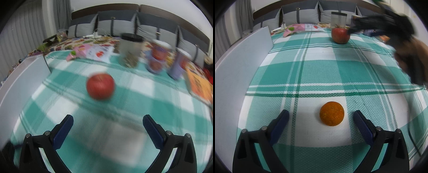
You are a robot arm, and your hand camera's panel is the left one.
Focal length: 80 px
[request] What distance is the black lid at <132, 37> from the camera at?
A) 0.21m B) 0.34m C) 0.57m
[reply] A) 0.21m
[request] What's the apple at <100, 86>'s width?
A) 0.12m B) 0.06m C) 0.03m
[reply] B) 0.06m
